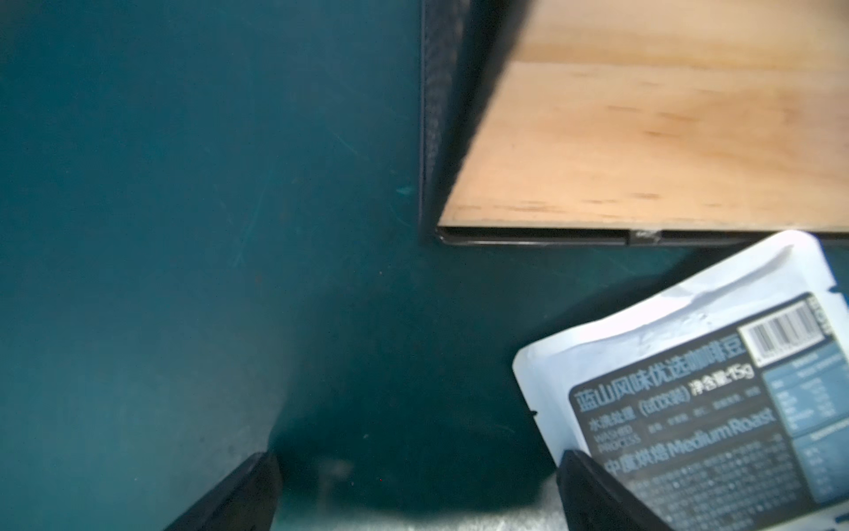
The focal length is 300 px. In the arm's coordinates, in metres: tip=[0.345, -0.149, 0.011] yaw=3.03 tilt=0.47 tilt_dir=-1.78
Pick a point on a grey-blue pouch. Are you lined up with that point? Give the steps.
Grey-blue pouch: at (688, 391)
Spot straight below the gripper: (421, 445)
Gap right in the picture ≈ 0.082 m
Gap up in the picture ≈ 0.017 m
Picture right, in the arm's axes = (cos(yaw), sin(yaw)) = (cos(3.03), sin(3.03)) = (-0.994, 0.111)
Picture up, in the arm's axes = (-sin(yaw), cos(yaw)) = (-0.111, -0.994)
Move = gap right × picture right + gap up × picture up = 0.082 × (-0.994, 0.111) + 0.017 × (-0.111, -0.994) = (-0.083, -0.008) m
New position = tip + move = (0.345, -0.149) + (-0.083, -0.008) = (0.262, -0.157) m
Length of the move = √((-0.083)² + (-0.008)²) = 0.083 m
Lined up (within 0.02 m)? 0.083 ≥ 0.02, so no
